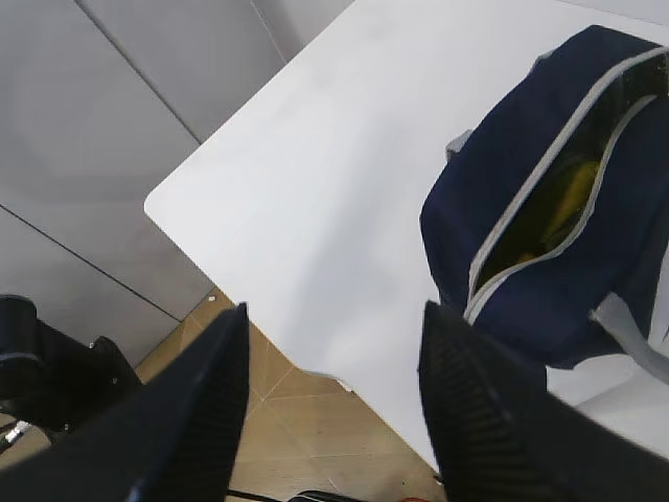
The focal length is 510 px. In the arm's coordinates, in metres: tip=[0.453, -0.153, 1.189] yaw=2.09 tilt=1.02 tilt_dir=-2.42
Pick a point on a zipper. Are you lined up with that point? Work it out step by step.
Zipper: at (477, 302)
Spot straight below the gripper: (471, 493)
Error right in the picture ≈ 0.034 m
Error up in the picture ≈ 0.088 m
Picture right, in the arm's axes = (cos(yaw), sin(yaw)) = (cos(2.09), sin(2.09)) = (-0.496, 0.868)
Picture up, in the arm's axes = (-sin(yaw), cos(yaw)) = (-0.868, -0.496)
Move = error right · picture right + error up · picture up = 0.034 · (-0.496, 0.868) + 0.088 · (-0.868, -0.496) = (-0.093, -0.014) m
Goal = tip + move = (0.453, -0.153) + (-0.093, -0.014) = (0.360, -0.167) m
Distance to move = √((-0.093)² + (-0.014)²) = 0.094 m
Lined up (within 0.02 m)? 0.094 ≥ 0.02, so no
